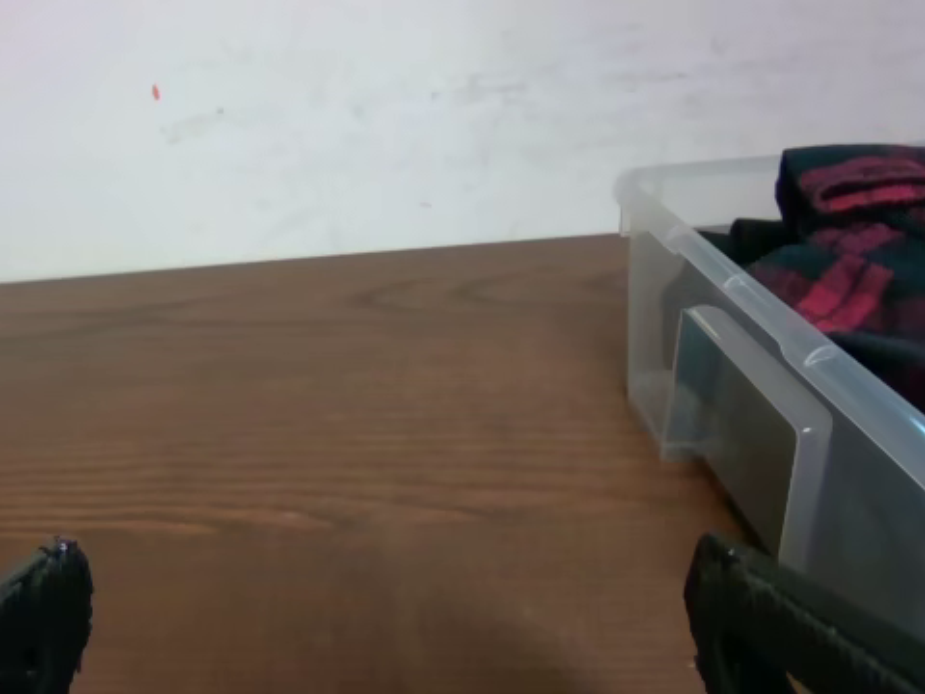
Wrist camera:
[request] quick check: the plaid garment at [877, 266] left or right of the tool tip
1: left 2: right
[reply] 2
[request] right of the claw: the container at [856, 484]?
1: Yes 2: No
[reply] 1
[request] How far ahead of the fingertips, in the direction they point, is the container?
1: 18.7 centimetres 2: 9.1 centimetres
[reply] 2
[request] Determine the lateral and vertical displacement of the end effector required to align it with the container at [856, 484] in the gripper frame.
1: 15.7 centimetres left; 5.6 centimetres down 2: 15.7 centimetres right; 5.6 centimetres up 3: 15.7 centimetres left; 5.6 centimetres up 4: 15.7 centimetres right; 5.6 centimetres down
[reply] 4
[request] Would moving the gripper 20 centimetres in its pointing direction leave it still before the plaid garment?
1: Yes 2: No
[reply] 2
